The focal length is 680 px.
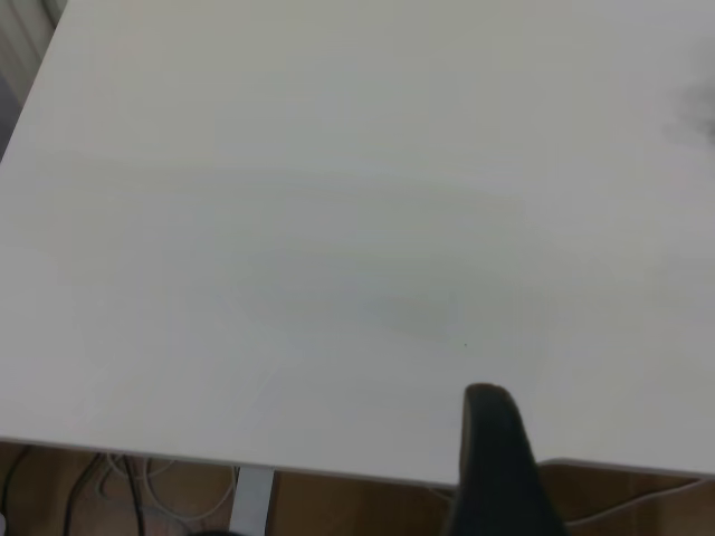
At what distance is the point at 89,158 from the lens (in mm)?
576

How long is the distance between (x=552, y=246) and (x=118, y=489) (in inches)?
49.19

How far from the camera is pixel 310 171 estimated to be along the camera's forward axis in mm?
567

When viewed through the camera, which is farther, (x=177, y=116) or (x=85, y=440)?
(x=177, y=116)

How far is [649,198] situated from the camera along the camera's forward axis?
551mm

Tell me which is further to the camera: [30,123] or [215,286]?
[30,123]

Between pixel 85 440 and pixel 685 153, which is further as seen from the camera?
pixel 685 153

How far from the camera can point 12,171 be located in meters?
0.571

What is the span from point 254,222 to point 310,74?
0.157 m

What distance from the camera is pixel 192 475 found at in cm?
148.3

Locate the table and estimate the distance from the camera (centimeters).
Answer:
(280, 223), 54.6 centimeters

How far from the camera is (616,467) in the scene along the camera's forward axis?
46.6 centimetres

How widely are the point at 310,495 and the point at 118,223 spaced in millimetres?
1004

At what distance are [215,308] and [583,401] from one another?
0.902 feet

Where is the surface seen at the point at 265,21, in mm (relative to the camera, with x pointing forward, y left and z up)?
(639, 93, 236)

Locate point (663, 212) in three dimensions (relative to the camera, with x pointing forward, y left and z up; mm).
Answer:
(545, -235, 50)

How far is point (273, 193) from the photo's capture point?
55.8 centimetres

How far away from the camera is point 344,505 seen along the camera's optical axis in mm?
1407
